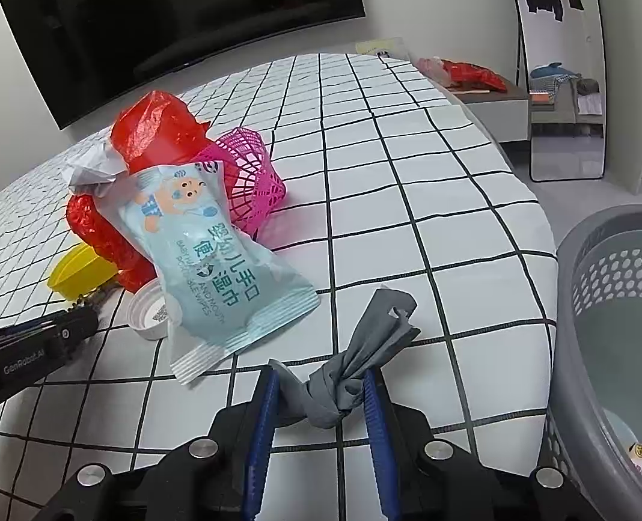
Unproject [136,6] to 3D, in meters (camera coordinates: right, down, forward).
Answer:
(-0.701, -1.004, 1.051)

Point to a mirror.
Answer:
(558, 65)

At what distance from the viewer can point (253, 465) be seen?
71 mm

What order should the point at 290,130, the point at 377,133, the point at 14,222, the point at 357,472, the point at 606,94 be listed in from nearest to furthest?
the point at 357,472, the point at 377,133, the point at 290,130, the point at 14,222, the point at 606,94

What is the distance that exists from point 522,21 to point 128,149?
1.487m

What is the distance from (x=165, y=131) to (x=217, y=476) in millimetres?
180

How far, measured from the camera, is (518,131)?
1.267m

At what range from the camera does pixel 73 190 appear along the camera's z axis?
0.156 meters

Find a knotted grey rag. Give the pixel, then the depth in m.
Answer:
[354, 360], 0.125 m

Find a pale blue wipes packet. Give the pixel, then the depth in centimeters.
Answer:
[210,270], 14.7 centimeters

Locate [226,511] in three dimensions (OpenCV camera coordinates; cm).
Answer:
(-1.9, 4.8, 5.8)

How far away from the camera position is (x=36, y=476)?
0.425 ft

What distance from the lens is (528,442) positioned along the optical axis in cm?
10.6

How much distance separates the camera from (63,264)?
238mm

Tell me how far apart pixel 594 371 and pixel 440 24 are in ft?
4.597

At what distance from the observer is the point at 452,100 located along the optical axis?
0.330 meters

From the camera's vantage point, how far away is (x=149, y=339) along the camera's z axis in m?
0.184

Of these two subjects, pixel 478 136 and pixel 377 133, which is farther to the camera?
pixel 377 133

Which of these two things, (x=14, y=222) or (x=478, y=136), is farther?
(x=14, y=222)

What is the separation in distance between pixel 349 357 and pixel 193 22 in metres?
1.474
